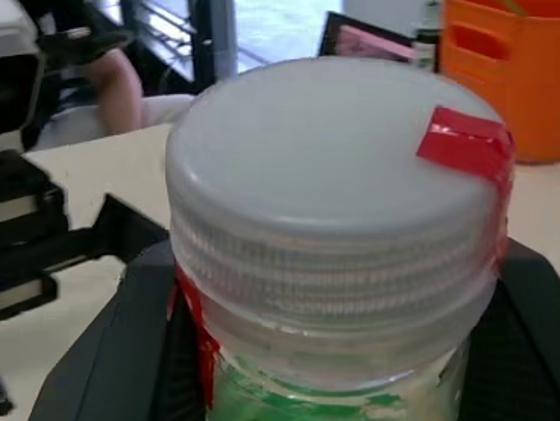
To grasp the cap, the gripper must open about 1.3 in.
